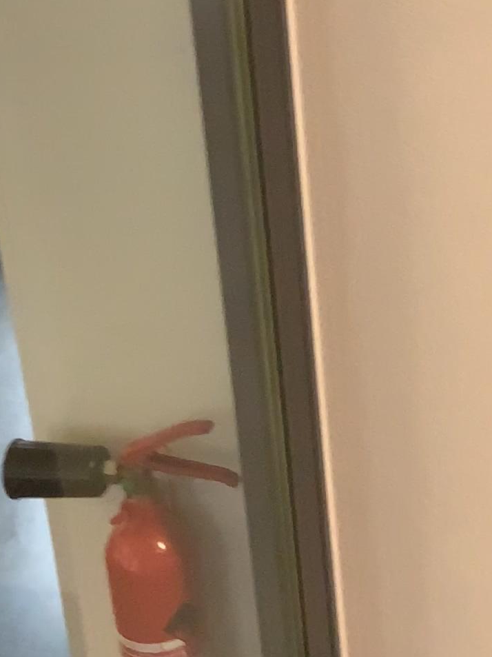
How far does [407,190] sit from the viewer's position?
43.5 inches

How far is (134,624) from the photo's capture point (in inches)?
52.3

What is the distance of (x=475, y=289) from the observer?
3.68ft

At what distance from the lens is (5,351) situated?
7.95 ft

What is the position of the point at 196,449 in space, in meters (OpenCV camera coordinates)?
(-0.06, 0.14, 1.29)

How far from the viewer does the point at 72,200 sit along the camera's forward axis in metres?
1.22

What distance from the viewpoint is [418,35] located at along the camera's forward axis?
41.1 inches

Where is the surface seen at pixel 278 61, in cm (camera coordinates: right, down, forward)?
(3, -26, 107)

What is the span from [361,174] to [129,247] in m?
0.28

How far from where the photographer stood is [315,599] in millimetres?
1318

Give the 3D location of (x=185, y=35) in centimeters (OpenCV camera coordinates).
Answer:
(-6, -30, 111)

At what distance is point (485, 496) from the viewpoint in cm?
121

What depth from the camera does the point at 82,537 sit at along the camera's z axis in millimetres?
1387
